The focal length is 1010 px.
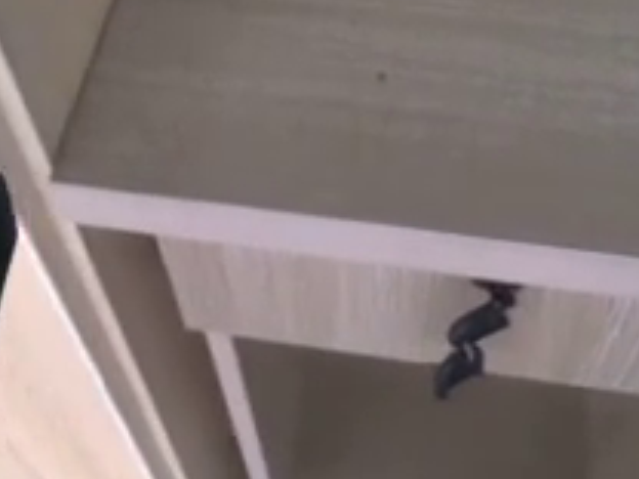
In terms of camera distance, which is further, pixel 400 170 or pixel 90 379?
pixel 90 379

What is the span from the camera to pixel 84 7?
388 millimetres

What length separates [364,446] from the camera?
0.914 meters

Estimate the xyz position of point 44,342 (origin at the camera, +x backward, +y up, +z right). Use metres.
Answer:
(-0.468, -0.049, -0.129)

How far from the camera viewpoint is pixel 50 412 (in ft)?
1.801

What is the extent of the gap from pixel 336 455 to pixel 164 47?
578 mm

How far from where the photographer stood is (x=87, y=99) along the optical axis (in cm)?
39.4

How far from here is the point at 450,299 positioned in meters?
0.424

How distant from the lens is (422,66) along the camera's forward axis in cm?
40.1

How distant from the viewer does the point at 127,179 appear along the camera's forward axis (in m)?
0.375

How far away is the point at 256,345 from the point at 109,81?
25.3 cm

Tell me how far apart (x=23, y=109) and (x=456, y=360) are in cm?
19.6

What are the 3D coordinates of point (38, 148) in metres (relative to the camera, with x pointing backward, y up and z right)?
(-0.364, 0.033, -0.103)

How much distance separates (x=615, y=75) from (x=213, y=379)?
0.377 meters

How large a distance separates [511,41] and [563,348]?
5.51 inches

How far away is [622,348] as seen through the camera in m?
0.443

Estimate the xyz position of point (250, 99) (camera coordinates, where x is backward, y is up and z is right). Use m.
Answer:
(-0.393, 0.054, -0.027)

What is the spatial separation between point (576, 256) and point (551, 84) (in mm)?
77

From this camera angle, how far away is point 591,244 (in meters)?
0.358
